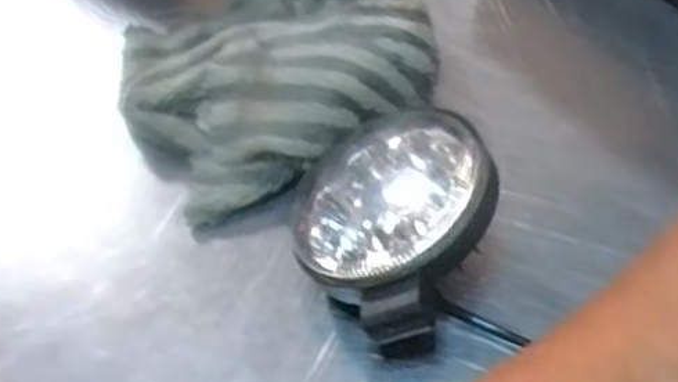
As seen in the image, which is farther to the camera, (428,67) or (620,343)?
(428,67)

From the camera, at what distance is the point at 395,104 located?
361mm

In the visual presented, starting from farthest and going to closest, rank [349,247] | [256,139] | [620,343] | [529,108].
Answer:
[529,108] → [256,139] → [349,247] → [620,343]

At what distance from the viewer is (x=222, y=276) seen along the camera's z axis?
35.9cm

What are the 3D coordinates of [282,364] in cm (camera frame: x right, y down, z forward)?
(-2.1, 6.4, 33.4)

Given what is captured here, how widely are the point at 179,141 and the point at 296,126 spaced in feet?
0.20

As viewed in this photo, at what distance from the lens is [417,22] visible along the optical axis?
38.4cm

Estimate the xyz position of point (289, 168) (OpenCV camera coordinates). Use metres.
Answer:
(-0.020, -0.009, 0.364)

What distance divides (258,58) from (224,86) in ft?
0.06

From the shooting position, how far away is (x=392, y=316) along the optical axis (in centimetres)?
29.9

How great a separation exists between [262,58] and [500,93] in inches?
4.35

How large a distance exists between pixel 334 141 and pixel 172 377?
0.356ft

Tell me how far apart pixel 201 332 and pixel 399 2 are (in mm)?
164

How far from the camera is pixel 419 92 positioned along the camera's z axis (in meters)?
0.37

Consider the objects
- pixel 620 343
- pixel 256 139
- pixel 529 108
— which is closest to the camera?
pixel 620 343

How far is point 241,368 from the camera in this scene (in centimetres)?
33.2

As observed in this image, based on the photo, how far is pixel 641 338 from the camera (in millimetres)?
202

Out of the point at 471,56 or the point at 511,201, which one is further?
the point at 471,56

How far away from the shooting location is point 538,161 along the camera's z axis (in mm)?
387

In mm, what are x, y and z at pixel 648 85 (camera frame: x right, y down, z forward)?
(144, -49, 413)

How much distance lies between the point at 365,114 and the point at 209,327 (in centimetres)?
10.2

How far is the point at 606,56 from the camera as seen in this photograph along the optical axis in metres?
0.43

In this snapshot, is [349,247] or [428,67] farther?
[428,67]
